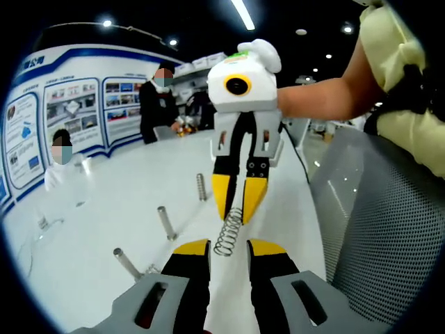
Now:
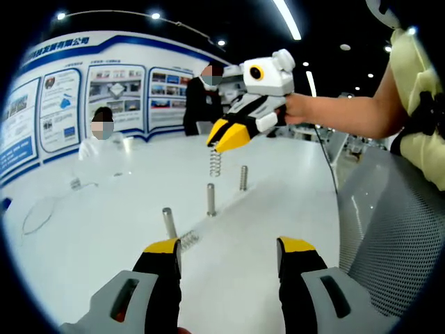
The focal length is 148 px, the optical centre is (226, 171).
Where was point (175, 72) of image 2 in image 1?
[128, 79]
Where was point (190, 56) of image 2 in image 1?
[141, 60]
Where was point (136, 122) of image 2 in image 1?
[95, 139]
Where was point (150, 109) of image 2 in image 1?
[107, 122]
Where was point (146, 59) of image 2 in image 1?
[99, 70]
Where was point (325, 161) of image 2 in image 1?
[290, 147]
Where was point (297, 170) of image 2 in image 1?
hidden
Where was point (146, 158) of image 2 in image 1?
[105, 179]
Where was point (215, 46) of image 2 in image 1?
[166, 47]
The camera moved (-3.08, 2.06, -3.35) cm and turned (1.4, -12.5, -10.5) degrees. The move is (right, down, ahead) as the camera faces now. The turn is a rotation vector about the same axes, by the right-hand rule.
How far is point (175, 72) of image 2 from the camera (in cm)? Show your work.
Same point in image 1: (128, 79)
Lens distortion: too large to triangulate
Depth by eye ≈ 204.3 cm
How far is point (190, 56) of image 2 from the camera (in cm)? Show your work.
Same point in image 1: (141, 60)
Lens distortion: too large to triangulate
Depth by eye ≈ 211.9 cm
